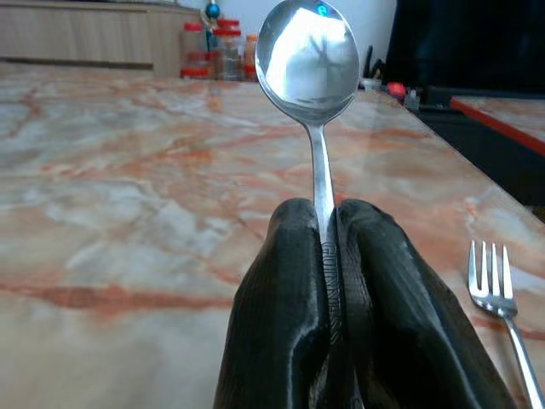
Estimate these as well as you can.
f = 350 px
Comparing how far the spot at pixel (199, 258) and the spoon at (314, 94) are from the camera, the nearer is the spoon at (314, 94).
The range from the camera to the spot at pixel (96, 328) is 17.7 cm.
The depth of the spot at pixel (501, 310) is 19.5 cm.
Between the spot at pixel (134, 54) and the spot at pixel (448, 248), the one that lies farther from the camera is the spot at pixel (134, 54).
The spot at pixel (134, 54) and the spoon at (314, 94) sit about 120.5 cm from each other.
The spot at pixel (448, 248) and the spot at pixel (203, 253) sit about 17.9 cm from each other.
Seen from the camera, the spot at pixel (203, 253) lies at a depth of 23.6 cm.
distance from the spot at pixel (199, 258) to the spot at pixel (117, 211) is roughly 9.6 cm
